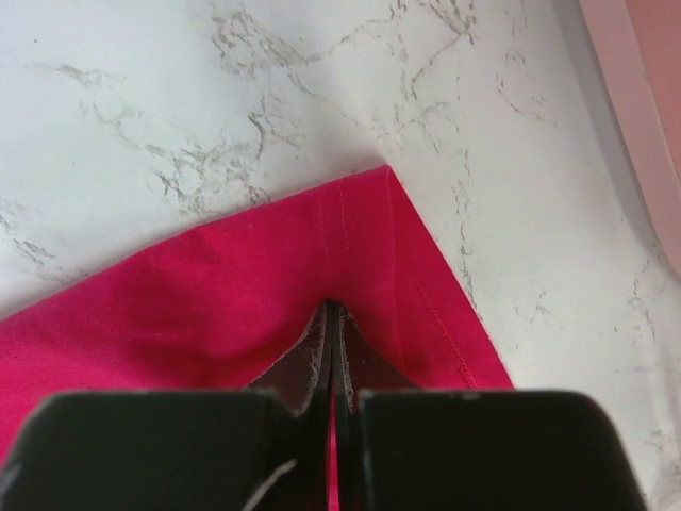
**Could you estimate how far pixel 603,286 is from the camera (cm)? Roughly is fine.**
16

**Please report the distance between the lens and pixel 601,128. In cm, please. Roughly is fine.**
14

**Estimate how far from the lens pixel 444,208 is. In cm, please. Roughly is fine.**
15

